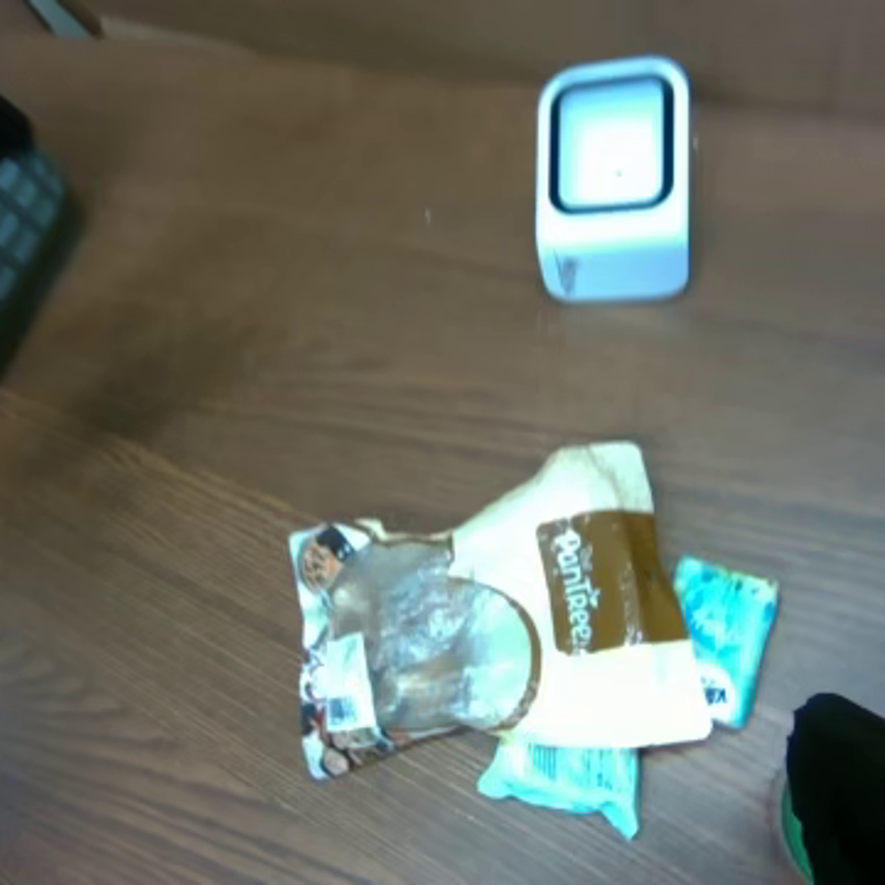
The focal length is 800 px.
<question>Camera frame question: should the TCP go up or down to point at the teal packet at x=581, y=782?</question>
<answer>down</answer>
<question>if the hand moves 16 in straight ahead, does it still fall short of the snack bag at x=500, y=625</question>
<answer>No.</answer>
<question>How far across, left or right, is the snack bag at x=500, y=625 from the jaws? Give it in inches.</question>
<answer>right by 2</answer>
<question>The teal packet at x=581, y=782 — depth? Give it in inches. Digits only.</question>
<answer>15</answer>
<question>Find the left/right offset of the teal packet at x=581, y=782 relative to the tips of the gripper. Give it in inches.</question>
<answer>right by 3</answer>
